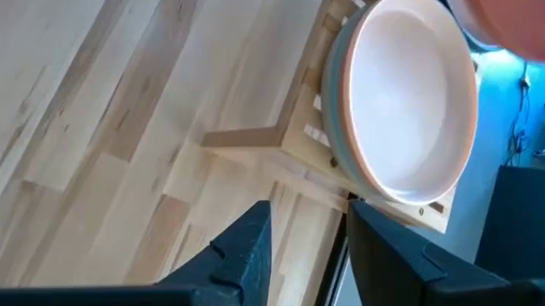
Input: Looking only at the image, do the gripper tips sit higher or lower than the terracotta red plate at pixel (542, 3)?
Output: Lower
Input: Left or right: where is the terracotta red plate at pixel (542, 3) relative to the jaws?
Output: Right
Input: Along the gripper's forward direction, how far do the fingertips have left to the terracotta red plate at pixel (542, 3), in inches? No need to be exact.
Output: Approx. 10in
